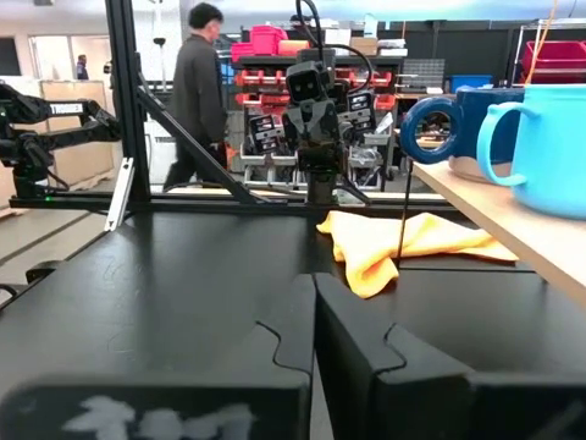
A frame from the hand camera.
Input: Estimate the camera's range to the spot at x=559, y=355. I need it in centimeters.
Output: approx. 38.3 cm
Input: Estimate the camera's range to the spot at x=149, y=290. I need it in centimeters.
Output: approx. 48.1 cm
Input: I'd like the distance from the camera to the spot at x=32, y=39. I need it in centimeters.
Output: approx. 364.4 cm
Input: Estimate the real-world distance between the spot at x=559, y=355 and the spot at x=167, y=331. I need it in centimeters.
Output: approx. 38.2 cm
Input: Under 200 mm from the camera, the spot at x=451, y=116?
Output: no
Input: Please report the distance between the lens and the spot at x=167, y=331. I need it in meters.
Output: approx. 0.400 m
